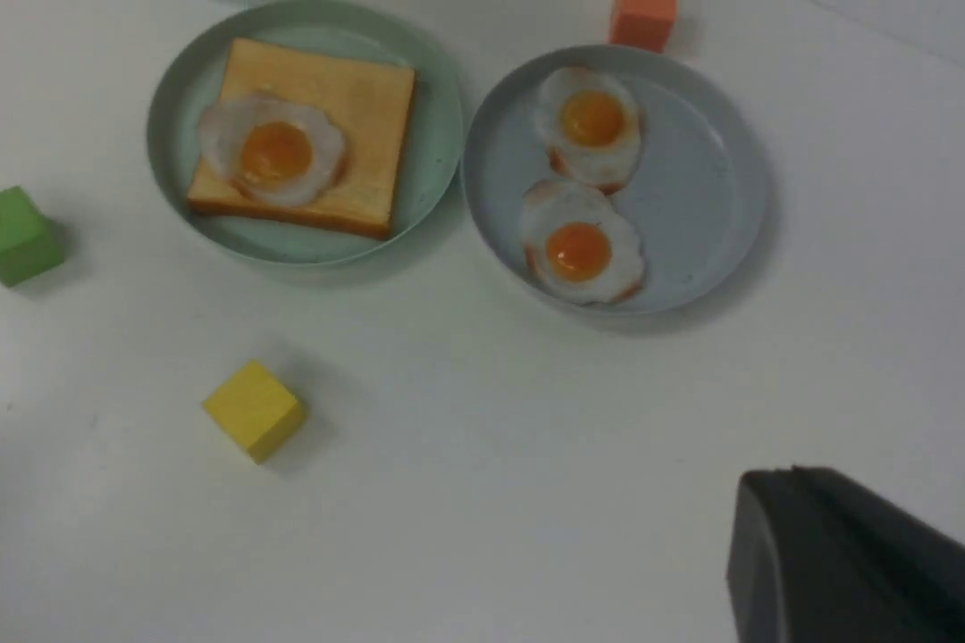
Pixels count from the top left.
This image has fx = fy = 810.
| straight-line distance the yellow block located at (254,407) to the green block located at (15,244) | 157mm |
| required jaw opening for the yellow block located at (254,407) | 43mm |
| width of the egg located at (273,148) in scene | 85mm |
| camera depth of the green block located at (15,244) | 431mm |
